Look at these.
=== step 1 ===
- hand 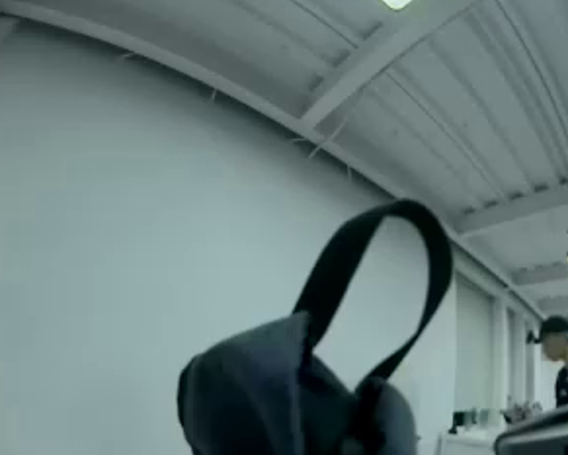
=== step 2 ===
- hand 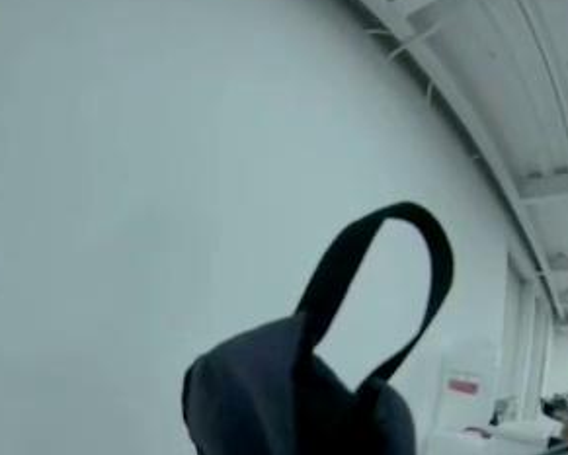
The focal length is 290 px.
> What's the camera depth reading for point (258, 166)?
It's roughly 0.99m from the lens.
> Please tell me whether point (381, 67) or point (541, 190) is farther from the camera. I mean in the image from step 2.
Point (541, 190) is deeper.
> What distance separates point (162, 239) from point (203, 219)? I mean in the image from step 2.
Straight line: 0.13m.
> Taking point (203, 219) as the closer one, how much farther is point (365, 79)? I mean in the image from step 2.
Looks like 0.70m.
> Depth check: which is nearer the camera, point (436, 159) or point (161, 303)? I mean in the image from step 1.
Should be point (161, 303).
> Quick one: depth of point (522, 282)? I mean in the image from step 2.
3.69m or so.
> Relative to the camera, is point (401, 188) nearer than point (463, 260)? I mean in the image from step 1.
Yes.
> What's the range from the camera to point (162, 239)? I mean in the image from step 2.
It's roughly 0.75m from the lens.
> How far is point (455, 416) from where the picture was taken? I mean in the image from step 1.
2.54m from the camera.
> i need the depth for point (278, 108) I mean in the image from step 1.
I'd estimate 2.08m.
